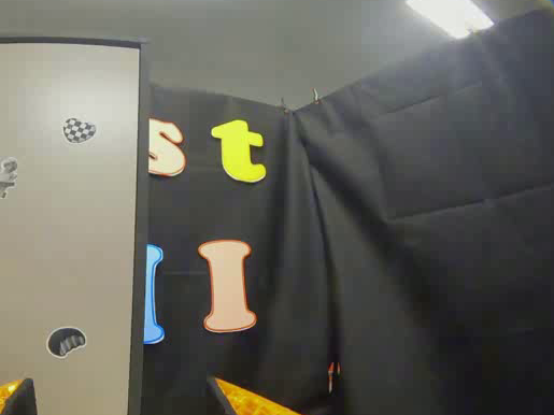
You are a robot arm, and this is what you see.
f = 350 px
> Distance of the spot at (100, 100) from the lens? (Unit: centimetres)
42.6 cm
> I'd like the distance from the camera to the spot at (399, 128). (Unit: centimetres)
92.9 cm
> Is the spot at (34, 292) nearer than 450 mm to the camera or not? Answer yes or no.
yes
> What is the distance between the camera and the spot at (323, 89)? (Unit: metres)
2.813 m
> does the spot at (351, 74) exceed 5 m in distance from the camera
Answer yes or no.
no
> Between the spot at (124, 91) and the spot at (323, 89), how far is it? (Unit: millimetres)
2625 mm
